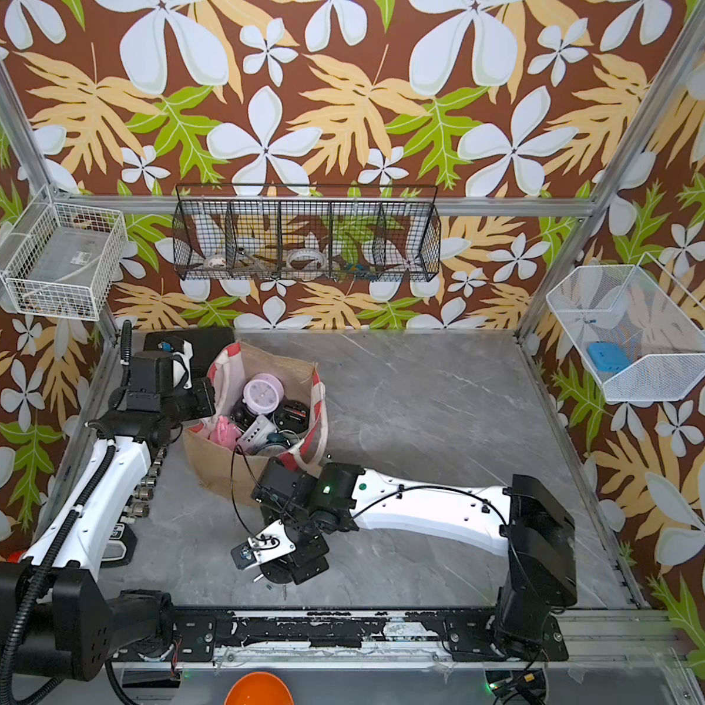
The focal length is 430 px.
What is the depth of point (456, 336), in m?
1.244
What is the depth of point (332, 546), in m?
0.858
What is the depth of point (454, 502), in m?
0.487
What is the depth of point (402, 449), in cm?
99.7
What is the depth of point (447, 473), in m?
0.960
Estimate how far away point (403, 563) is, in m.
0.840
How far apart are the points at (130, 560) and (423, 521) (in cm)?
61.2
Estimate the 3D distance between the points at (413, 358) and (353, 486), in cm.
70.8
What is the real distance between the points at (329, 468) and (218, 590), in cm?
40.5
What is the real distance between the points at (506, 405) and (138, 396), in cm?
88.3
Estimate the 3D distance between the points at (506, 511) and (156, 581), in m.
0.656
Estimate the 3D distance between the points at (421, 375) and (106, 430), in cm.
83.4
